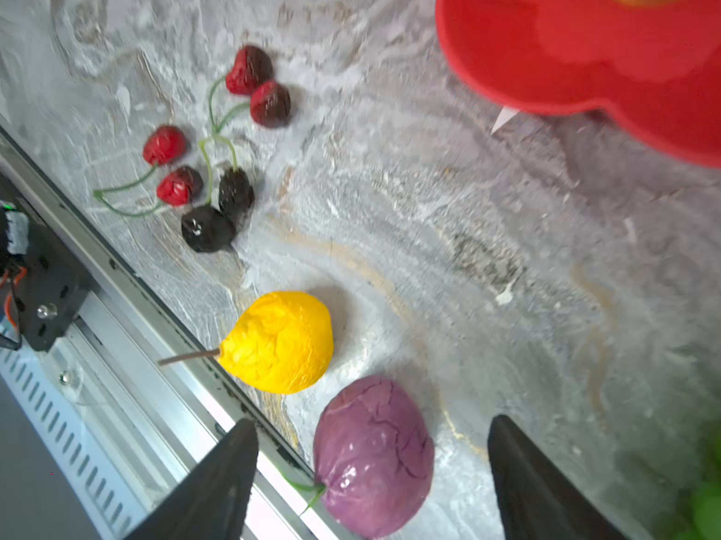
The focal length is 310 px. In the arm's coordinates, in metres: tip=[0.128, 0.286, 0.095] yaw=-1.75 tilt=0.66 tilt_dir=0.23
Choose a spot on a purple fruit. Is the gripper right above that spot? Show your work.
Purple fruit: pixel (374, 446)
Where the gripper would land: (411, 372)
Gap right in the image ≈ -0.008 m
Gap up in the image ≈ -0.019 m
Image right, in the arm's axes = (cos(yaw), sin(yaw)) = (cos(-1.75), sin(-1.75)) = (-0.178, -0.984)
Image up, in the arm's axes = (-sin(yaw), cos(yaw)) = (0.984, -0.178)
Move = gap right * image right + gap up * image up = -0.008 * (-0.178, -0.984) + (-0.019) * (0.984, -0.178) = (-0.017, 0.011) m
Target = tip + move = (0.128, 0.286) + (-0.017, 0.011) = (0.111, 0.297) m
Distance to move = sqrt((-0.017)^2 + 0.011^2) = 0.02025 m
Lined up (within 0.02 m)? 0.02025 >= 0.02, so no
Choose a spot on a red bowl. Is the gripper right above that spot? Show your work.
Red bowl: pixel (711, 72)
Where the gripper would land: (411, 372)
Gap right in the image ≈ 0.142 m
Gap up in the image ≈ 0.135 m
Image right, in the arm's axes = (cos(yaw), sin(yaw)) = (cos(-1.75), sin(-1.75)) = (-0.178, -0.984)
Image up, in the arm's axes = (-sin(yaw), cos(yaw)) = (0.984, -0.178)
Move = gap right * image right + gap up * image up = 0.142 * (-0.178, -0.984) + 0.135 * (0.984, -0.178) = (0.108, -0.164) m
Target = tip + move = (0.128, 0.286) + (0.108, -0.164) = (0.236, 0.122) m
Distance to move = sqrt(0.108^2 + (-0.164)^2) = 0.196 m
Lined up (within 0.02 m)? 0.196 >= 0.02, so no
